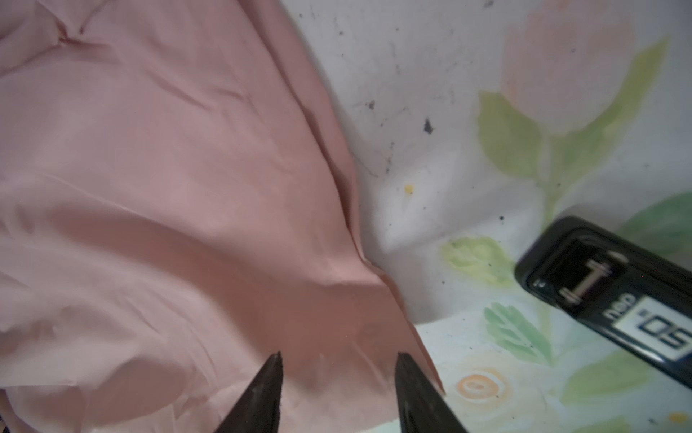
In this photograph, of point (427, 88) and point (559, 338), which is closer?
point (427, 88)

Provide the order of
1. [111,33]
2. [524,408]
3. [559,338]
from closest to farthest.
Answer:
[111,33] < [559,338] < [524,408]

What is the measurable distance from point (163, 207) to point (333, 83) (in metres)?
0.112

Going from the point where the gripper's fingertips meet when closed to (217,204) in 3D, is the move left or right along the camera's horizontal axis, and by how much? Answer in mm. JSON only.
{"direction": "left", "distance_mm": 65}

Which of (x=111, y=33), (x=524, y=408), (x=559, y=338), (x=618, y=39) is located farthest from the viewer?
(x=524, y=408)

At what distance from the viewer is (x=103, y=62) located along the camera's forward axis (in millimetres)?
113

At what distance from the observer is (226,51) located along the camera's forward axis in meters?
0.106

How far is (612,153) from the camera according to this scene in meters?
0.096

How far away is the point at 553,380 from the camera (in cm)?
13.8

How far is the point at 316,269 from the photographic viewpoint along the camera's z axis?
0.140 metres

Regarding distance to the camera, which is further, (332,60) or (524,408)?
(524,408)

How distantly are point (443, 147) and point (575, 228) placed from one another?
0.063m

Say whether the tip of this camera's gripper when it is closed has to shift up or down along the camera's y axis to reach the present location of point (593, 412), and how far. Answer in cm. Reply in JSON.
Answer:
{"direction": "down", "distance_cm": 5.0}

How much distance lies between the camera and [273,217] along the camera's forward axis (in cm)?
13.1

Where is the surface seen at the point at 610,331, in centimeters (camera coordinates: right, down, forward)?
(9.4, 3.3, 8.4)

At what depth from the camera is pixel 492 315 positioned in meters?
0.131

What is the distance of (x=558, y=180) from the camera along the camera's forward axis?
0.103 m

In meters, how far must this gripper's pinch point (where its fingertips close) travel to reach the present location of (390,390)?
0.054

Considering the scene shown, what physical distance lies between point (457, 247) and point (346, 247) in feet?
0.184

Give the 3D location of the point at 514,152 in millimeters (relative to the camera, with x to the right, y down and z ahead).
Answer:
(74, -30, 102)

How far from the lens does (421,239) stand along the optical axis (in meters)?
0.124

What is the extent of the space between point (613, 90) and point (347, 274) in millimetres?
129

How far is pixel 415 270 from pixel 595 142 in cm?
8.8

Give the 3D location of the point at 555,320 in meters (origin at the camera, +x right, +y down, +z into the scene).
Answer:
(0.111, 0.044, 0.125)

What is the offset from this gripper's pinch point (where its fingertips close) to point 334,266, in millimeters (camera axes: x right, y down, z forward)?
(-2, -30, 42)

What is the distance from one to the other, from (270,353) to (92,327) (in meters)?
0.145

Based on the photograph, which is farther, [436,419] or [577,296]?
[577,296]
